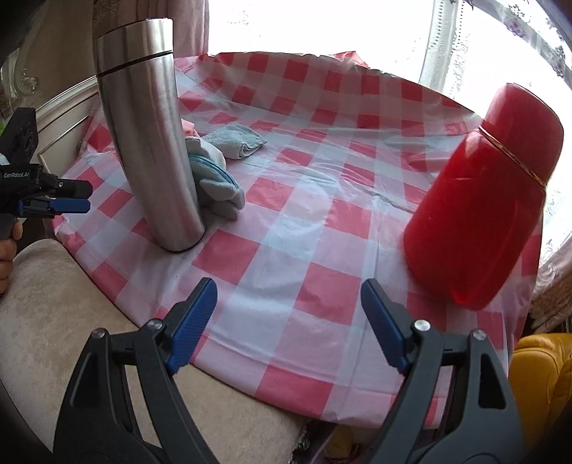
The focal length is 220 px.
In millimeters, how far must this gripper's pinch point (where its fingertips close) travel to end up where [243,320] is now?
77

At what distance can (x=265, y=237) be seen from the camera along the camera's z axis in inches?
9.47

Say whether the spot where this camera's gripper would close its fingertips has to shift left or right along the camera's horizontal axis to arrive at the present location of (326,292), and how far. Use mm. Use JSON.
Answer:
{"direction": "right", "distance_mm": 35}

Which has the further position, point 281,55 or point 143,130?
point 281,55

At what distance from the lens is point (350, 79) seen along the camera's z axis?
1.455ft

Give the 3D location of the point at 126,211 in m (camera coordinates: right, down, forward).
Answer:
(-0.231, -0.015, 0.252)

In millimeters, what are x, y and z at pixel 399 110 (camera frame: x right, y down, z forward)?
(265, -268, 430)

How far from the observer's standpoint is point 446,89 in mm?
409

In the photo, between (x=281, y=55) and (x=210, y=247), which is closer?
(x=210, y=247)

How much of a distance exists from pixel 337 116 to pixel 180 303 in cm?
53.5

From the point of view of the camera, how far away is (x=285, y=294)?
0.641ft

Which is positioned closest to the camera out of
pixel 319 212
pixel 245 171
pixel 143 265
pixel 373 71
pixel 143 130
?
pixel 143 130

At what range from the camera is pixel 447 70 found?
0.372 meters

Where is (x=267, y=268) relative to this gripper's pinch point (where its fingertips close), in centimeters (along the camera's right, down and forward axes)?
(-2.2, 0.9, 8.4)

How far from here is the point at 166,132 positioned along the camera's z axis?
0.450 ft

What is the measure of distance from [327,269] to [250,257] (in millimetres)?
79

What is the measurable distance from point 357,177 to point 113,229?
1.219 feet

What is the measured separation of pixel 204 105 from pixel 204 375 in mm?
551

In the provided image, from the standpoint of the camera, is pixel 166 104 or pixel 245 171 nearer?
pixel 166 104

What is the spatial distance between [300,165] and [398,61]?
48.1cm

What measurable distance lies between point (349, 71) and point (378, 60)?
0.404 ft

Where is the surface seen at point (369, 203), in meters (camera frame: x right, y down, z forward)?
(0.114, -0.027, 0.294)

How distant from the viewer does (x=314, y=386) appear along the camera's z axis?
0.452 feet

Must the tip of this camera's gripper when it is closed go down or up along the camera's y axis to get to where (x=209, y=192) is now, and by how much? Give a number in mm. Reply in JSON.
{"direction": "up", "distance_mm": 68}

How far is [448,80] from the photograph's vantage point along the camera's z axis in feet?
1.276

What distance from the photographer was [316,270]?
0.216m

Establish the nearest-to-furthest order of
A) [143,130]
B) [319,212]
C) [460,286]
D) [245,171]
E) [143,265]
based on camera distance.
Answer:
[143,130] → [460,286] → [143,265] → [319,212] → [245,171]
